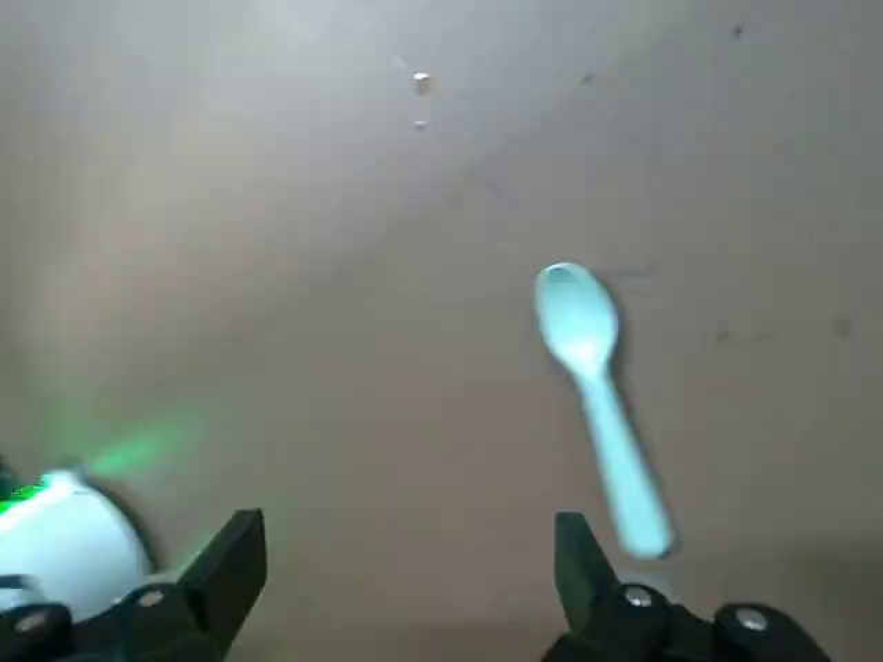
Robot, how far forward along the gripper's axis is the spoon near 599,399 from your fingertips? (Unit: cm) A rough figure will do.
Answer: Approx. 11 cm.
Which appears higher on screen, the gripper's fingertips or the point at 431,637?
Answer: The gripper's fingertips.
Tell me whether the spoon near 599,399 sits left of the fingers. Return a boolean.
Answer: False
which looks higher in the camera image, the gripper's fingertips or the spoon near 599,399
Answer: The spoon near 599,399.
